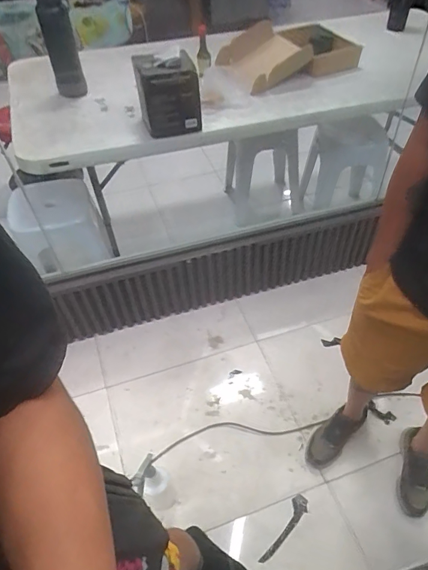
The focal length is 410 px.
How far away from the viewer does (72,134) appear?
4.583ft

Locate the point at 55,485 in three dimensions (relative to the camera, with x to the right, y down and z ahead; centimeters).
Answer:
(-11.0, 14.1, 28.2)

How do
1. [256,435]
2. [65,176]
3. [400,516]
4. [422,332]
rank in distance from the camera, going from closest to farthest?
1. [422,332]
2. [400,516]
3. [256,435]
4. [65,176]

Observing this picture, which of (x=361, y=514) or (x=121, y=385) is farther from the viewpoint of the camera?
(x=121, y=385)

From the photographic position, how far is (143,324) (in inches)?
68.12

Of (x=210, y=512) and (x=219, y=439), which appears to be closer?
(x=210, y=512)

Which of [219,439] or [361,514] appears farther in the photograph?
[219,439]

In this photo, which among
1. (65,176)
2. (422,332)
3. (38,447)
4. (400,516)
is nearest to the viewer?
(38,447)

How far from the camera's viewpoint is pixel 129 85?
1536 millimetres

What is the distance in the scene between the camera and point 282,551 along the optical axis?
110.3 cm

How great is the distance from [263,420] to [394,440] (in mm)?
447

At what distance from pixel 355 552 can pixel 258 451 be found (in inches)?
16.31

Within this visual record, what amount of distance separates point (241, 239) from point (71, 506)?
4.620ft

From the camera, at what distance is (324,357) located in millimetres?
1567

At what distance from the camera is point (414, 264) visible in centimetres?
73.8

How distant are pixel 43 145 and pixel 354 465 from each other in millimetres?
1424

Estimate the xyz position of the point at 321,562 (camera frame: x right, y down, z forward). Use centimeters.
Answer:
(30.7, 79.5, 107.3)

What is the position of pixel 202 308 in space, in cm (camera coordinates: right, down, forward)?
(-4.4, 10.6, 177.6)

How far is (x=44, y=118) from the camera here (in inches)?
57.12

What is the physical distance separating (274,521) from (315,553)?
0.476 ft

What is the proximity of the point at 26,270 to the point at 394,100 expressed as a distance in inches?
60.70

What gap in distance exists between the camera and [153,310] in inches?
67.37

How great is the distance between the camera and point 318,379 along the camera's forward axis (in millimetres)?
1505
